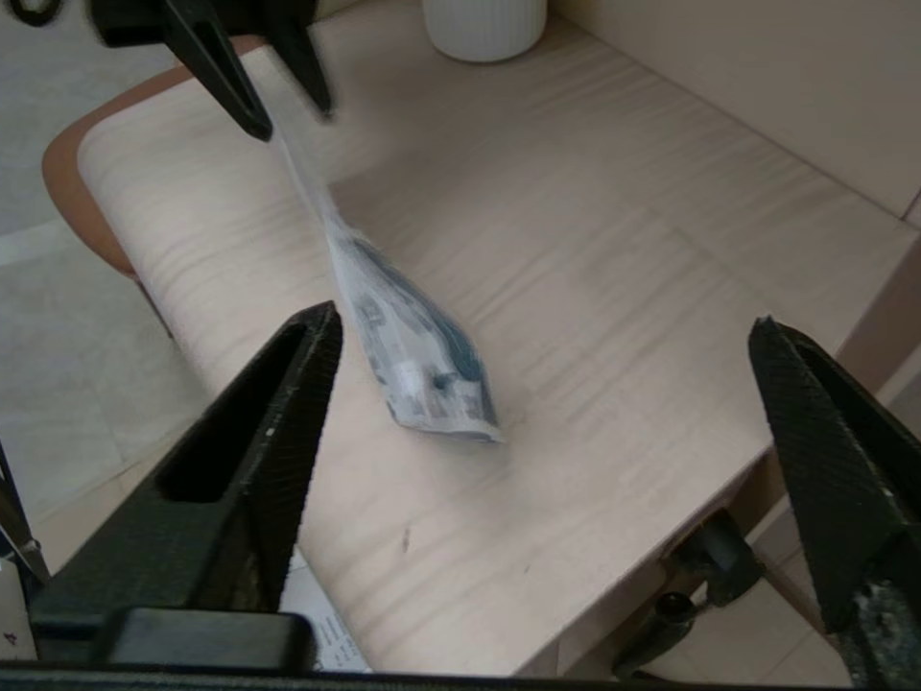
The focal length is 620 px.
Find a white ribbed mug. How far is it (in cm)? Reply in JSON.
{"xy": [482, 30], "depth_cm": 43.2}
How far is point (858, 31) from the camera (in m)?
0.308
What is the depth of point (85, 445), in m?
1.196
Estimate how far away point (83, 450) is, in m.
1.191
